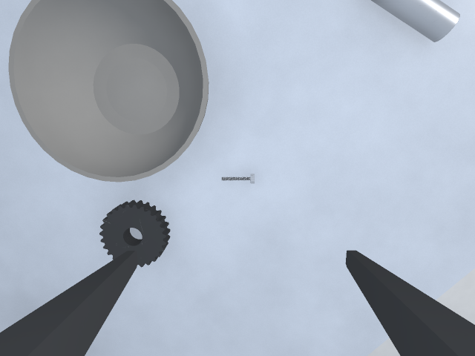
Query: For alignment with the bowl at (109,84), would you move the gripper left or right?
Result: left
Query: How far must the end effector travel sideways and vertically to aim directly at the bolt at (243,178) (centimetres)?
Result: right 0.2, up 1.8
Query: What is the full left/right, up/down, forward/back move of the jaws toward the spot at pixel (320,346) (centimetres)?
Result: right 6.8, down 12.9, forward 9.0
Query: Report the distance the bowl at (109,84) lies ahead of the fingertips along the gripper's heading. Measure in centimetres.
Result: 9.0
